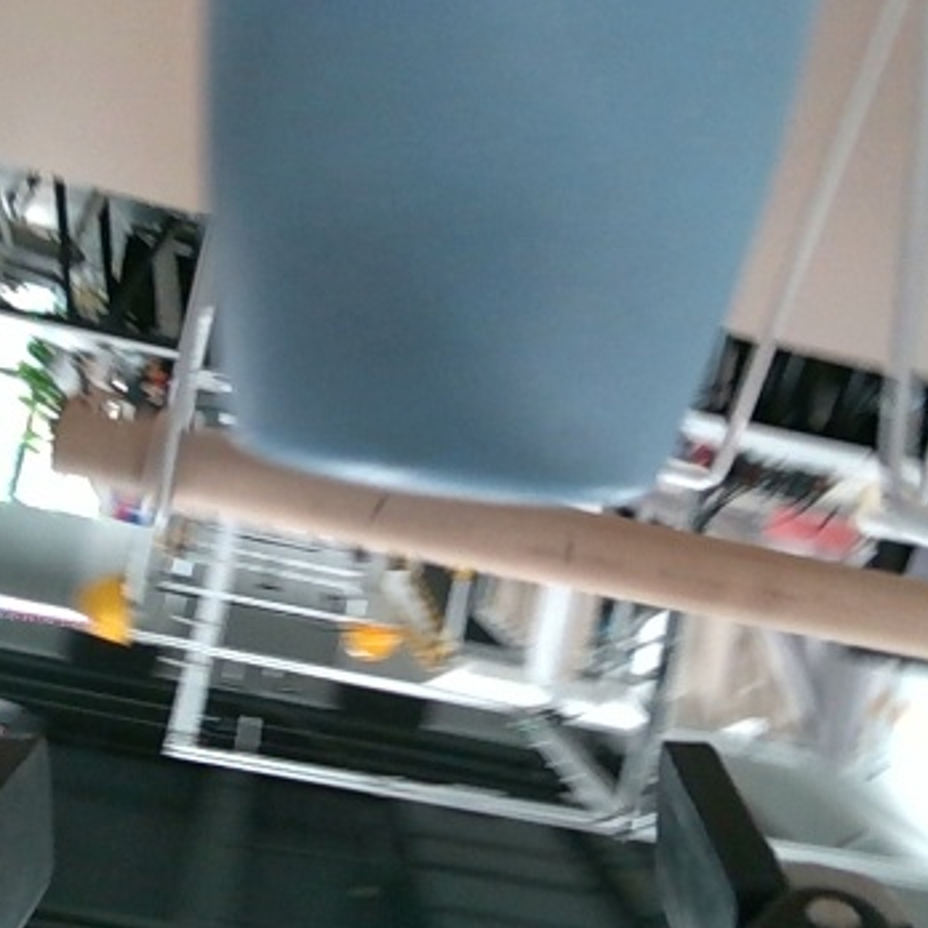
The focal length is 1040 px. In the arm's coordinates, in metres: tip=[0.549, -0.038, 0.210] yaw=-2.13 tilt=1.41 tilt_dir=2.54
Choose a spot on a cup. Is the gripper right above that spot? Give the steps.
Cup: pixel (505, 108)
Spot straight below the gripper: (411, 537)
Error right in the image ≈ 0.001 m
Error up in the image ≈ 0.054 m
Image right, in the arm's axes = (cos(yaw), sin(yaw)) = (cos(-2.13), sin(-2.13)) = (-0.531, -0.848)
Image up, in the arm's axes = (-sin(yaw), cos(yaw)) = (0.848, -0.531)
Move = error right * image right + error up * image up = 0.001 * (-0.531, -0.848) + 0.054 * (0.848, -0.531) = (0.045, -0.030) m
Target = tip + move = (0.549, -0.038) + (0.045, -0.030) = (0.594, -0.068) m
Distance to move = sqrt(0.045^2 + (-0.030)^2) = 0.054 m
Lined up (within 0.02 m)? 0.054 >= 0.02, so no
